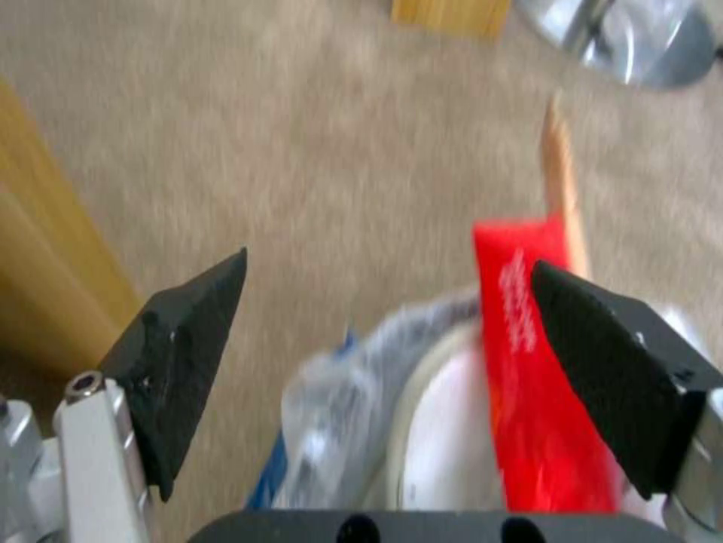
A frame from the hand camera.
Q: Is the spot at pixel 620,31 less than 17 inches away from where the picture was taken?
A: Nope
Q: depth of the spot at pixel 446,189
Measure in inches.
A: 22.8 inches
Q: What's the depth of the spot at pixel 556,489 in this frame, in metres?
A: 0.156 metres
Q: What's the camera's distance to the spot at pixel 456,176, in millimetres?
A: 593 millimetres
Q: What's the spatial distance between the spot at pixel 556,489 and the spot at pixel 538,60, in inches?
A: 29.5 inches
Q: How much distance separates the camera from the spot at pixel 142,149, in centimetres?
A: 54.8 centimetres
